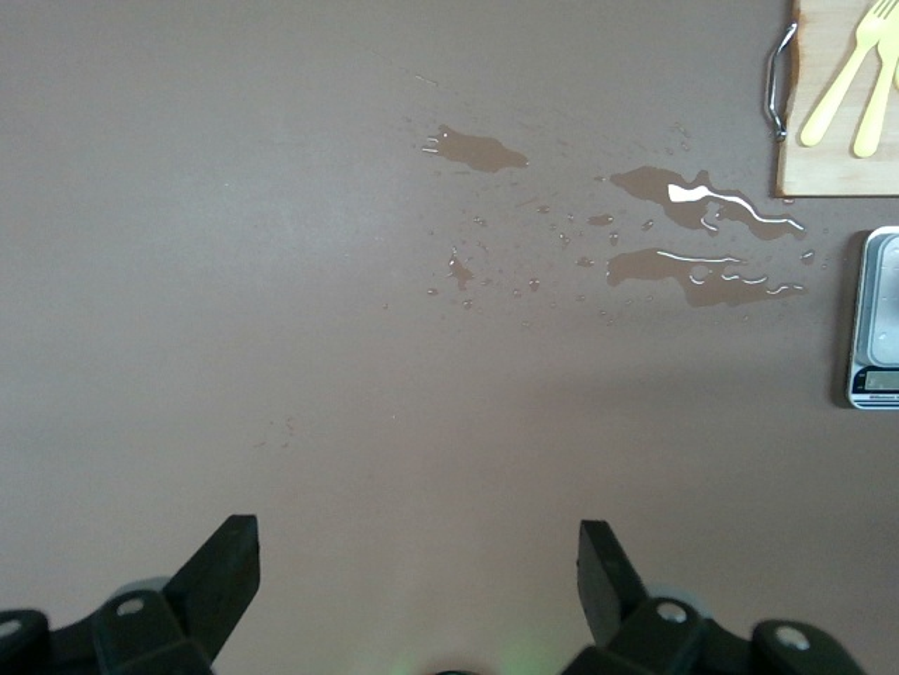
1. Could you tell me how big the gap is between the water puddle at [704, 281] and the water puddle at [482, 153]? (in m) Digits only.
0.143
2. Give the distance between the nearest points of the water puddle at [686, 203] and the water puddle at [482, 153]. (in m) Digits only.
0.094
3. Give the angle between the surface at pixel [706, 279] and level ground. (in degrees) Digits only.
0
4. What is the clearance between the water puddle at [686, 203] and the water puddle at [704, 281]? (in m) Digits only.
0.023
